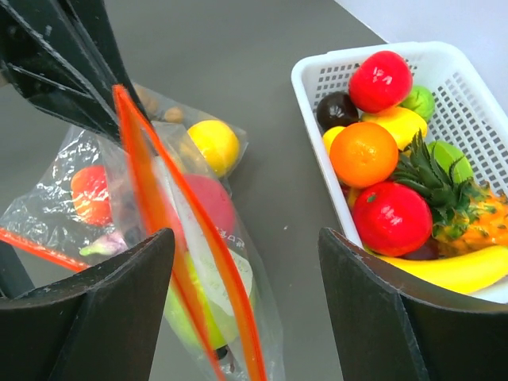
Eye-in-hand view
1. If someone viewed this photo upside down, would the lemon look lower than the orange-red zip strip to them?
yes
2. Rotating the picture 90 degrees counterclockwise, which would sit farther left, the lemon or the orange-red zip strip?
the lemon
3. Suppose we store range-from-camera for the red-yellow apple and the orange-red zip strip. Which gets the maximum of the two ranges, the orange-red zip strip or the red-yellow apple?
the red-yellow apple
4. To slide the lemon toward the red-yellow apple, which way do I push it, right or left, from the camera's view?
left
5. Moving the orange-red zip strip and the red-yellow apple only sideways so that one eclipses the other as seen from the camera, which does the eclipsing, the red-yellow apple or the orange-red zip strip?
the orange-red zip strip
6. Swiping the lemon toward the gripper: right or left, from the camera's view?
right
